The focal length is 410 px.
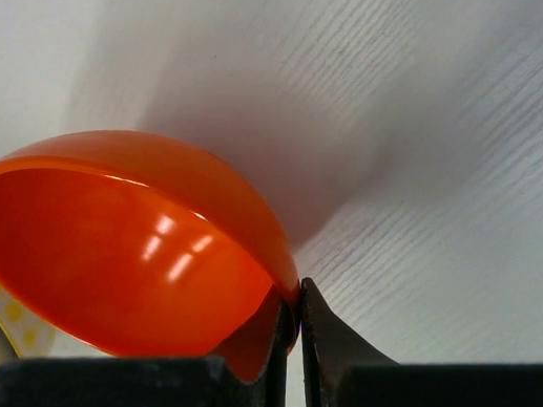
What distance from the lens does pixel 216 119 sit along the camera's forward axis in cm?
17.0

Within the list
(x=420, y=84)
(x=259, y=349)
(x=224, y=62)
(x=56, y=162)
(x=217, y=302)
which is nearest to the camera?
(x=259, y=349)

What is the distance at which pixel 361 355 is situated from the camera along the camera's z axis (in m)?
0.08

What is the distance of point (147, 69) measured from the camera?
0.17m

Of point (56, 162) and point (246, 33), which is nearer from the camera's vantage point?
point (56, 162)

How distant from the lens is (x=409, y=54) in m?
0.14

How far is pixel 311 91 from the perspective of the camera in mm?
152

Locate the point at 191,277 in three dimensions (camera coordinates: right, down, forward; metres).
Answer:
(-0.035, 0.033, 0.185)

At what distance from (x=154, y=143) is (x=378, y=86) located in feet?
0.25

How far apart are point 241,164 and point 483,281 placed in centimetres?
10.9

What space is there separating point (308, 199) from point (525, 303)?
97 mm

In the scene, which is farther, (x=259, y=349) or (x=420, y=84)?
(x=420, y=84)

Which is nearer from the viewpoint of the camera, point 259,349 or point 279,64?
point 259,349

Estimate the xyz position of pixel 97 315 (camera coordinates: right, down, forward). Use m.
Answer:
(-0.074, 0.048, 0.178)

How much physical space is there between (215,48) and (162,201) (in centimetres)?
6.5

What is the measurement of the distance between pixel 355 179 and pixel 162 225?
0.279ft

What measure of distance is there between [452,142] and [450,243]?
0.133 ft

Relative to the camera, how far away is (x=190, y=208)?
103 millimetres

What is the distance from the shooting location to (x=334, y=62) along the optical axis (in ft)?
0.48

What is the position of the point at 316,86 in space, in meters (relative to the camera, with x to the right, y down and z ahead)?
(0.016, -0.042, 0.151)

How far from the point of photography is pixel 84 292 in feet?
0.58

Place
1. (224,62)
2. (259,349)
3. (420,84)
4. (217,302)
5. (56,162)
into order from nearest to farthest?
(259,349), (56,162), (420,84), (224,62), (217,302)

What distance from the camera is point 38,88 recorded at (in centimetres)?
19.6
